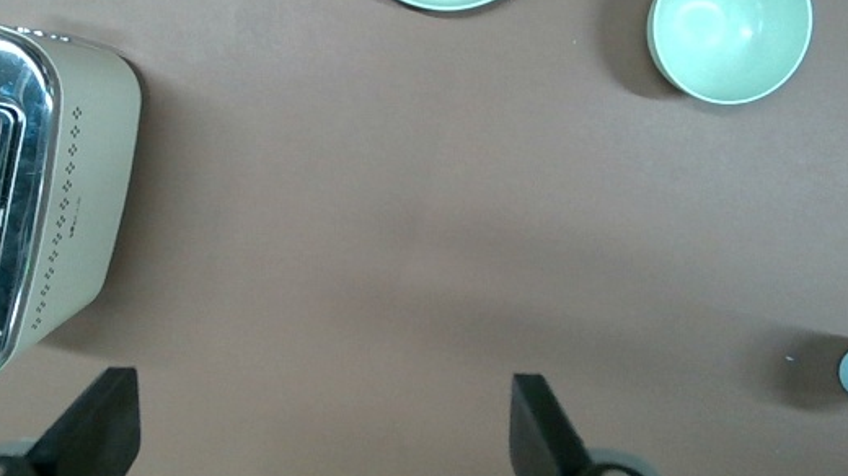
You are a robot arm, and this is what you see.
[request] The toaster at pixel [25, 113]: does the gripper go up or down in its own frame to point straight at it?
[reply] Up
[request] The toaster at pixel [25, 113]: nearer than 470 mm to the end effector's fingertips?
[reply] Yes
